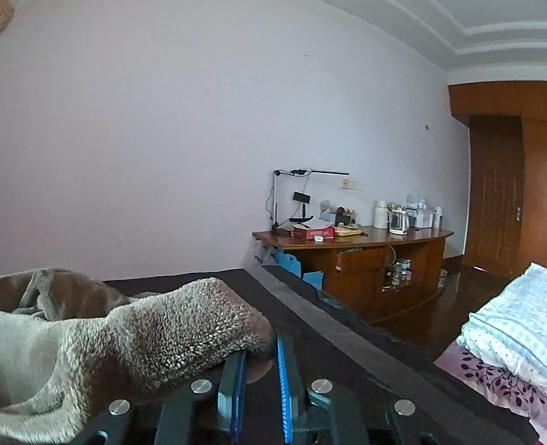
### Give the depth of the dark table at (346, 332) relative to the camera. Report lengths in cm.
about 42 cm

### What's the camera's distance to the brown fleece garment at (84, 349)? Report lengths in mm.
about 81 mm

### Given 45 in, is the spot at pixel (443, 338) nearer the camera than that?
no

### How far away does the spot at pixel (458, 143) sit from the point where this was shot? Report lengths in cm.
about 297 cm

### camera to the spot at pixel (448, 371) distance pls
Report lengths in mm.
about 570 mm

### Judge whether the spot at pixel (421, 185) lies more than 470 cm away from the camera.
no

